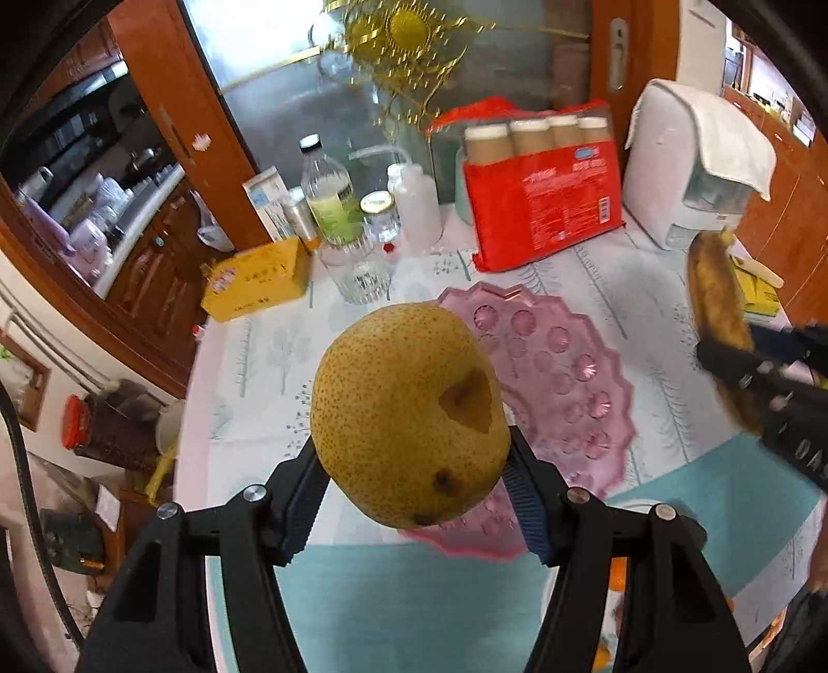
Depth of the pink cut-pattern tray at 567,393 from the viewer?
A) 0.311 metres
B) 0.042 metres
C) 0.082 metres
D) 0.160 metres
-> A)
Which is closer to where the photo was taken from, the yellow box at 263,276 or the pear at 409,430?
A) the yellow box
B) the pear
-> B)
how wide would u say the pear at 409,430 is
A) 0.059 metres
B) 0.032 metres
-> A)
